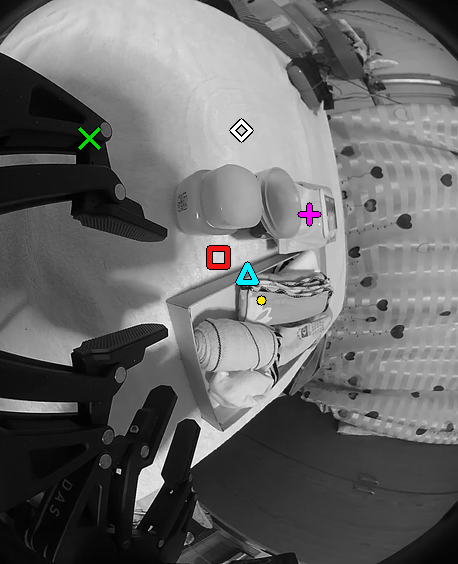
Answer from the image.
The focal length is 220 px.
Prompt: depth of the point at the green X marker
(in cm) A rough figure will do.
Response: 6 centimetres

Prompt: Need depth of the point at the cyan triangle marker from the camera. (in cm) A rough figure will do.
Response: 21 centimetres

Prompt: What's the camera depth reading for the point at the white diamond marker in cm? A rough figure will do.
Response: 22 centimetres

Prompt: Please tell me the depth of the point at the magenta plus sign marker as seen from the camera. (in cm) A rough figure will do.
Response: 23 centimetres

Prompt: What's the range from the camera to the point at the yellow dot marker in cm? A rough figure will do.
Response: 21 centimetres

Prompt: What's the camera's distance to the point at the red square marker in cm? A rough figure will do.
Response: 22 centimetres

